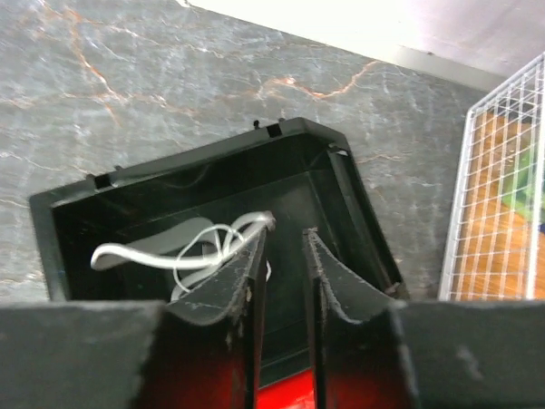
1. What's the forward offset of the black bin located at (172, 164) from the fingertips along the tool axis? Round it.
5 centimetres.
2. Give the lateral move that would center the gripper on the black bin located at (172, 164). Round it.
Left by 6 centimetres.
